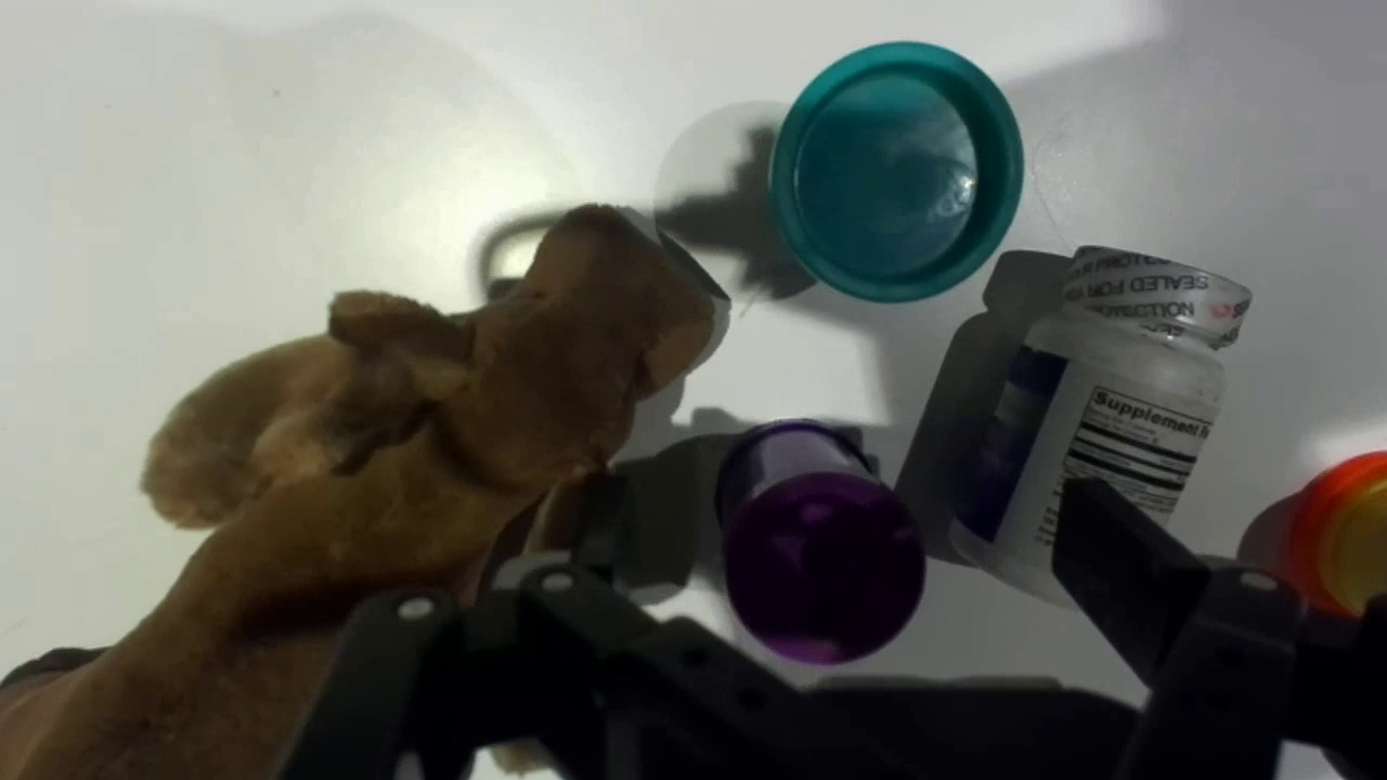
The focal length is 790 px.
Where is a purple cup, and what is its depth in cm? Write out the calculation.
Pixel: (820, 534)
Edges: (724, 553), (917, 527)
Size in pixels = √((917 - 724)² + (553 - 527)²) = 195 px
Real size ≈ 4.3 cm
Depth = focal length · real size / size in pixels = 790 · 4.3 / 195 = 17.4 cm
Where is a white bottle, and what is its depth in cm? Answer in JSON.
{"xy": [1110, 402], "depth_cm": 17.7}
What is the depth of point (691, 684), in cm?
8.7
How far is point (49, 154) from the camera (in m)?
0.212
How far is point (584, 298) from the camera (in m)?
0.179
